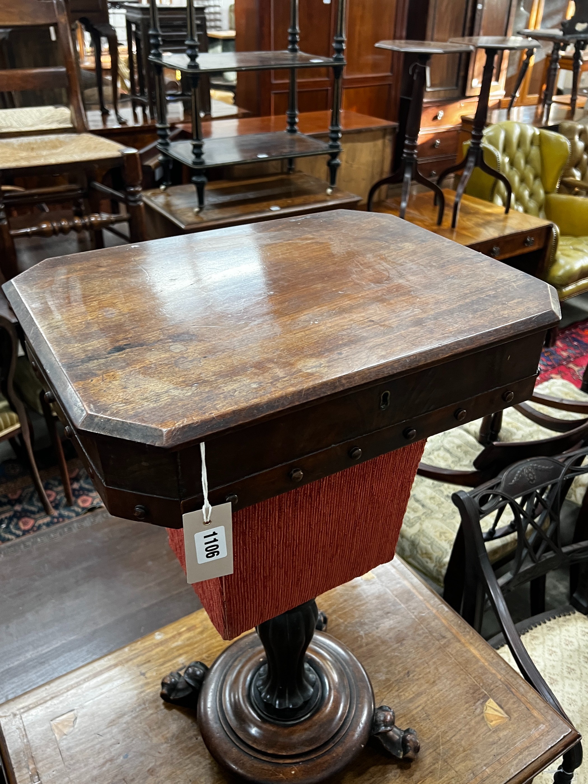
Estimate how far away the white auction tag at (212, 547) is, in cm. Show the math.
Edges: (201, 509), (206, 579)
Actual size ≈ 7.1 cm
Size in pixels = √((206 - 201)² + (579 - 509)²) = 70 px
Focal length ≈ 620 px
Distance = focal length × actual size / size in pixels = 620 × 7.1 / 70 = 62.9 cm
